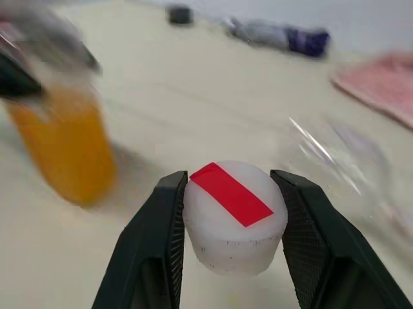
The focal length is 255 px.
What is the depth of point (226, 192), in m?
0.083
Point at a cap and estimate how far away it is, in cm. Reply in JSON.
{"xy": [235, 216], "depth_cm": 7.6}
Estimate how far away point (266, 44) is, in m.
0.553
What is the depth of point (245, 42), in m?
0.555
